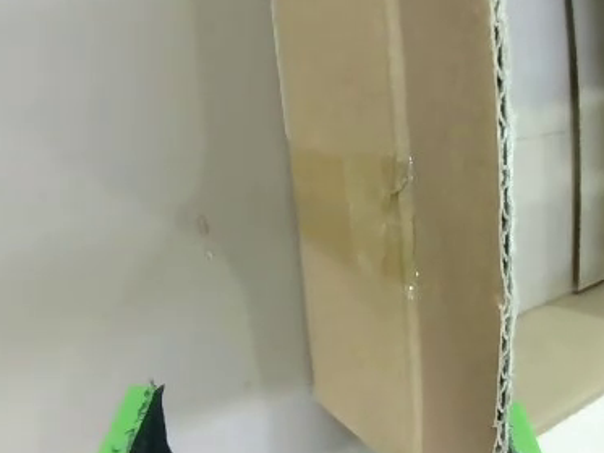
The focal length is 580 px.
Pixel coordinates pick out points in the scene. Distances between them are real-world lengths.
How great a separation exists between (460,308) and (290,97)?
0.19 m

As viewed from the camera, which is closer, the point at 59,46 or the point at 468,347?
the point at 468,347

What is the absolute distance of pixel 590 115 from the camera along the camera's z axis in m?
0.38

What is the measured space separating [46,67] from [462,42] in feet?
0.66

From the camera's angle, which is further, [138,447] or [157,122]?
[157,122]

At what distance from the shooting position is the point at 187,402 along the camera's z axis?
0.954 ft

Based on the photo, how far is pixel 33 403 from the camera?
25.1 cm

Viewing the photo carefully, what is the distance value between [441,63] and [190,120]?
0.18 metres

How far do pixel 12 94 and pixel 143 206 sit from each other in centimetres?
8.2

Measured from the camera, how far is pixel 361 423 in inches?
10.62

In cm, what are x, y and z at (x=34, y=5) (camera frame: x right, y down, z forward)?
(-12.2, -10.4, 23.8)

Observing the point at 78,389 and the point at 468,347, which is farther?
the point at 78,389

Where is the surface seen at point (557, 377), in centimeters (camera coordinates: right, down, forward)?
(13.1, 7.5, 27.2)

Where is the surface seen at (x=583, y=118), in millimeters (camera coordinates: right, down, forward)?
(197, -79, 374)

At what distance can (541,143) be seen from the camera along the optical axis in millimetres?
361

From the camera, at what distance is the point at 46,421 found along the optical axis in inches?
10.00

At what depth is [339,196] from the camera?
253mm

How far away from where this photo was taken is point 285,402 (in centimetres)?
32.0

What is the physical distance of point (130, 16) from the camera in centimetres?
26.0

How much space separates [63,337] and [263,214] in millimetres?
118
